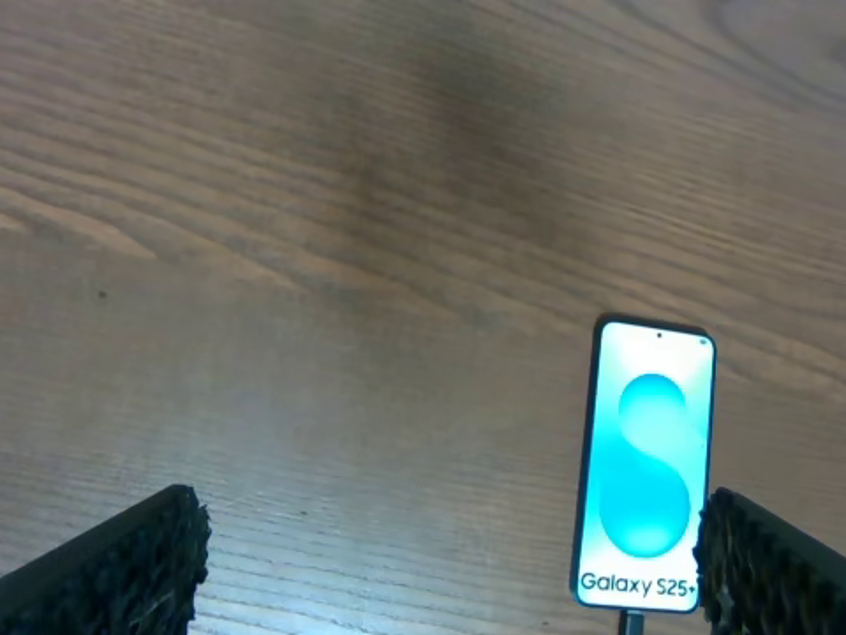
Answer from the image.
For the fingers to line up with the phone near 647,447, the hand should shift 10.8 centimeters right.
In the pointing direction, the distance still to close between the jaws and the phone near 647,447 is 18.7 centimeters.
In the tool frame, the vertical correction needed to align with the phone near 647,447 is 13.5 centimeters down.
